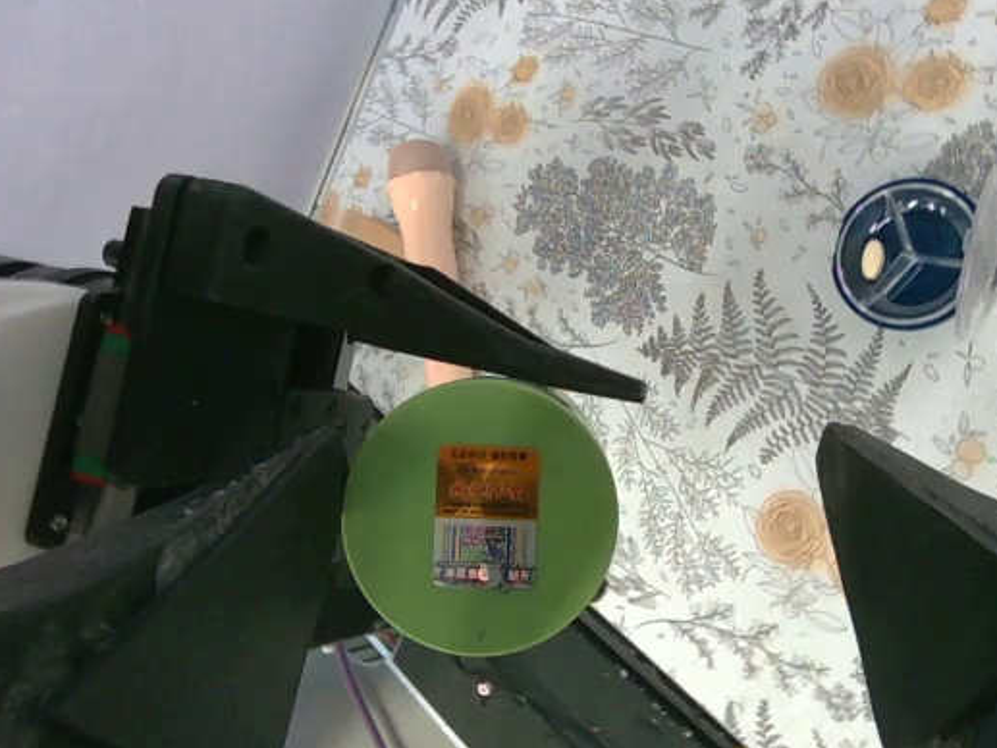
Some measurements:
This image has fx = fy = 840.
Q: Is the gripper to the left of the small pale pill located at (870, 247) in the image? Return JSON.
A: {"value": true}
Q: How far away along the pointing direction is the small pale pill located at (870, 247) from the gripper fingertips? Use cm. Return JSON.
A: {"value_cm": 22.0}
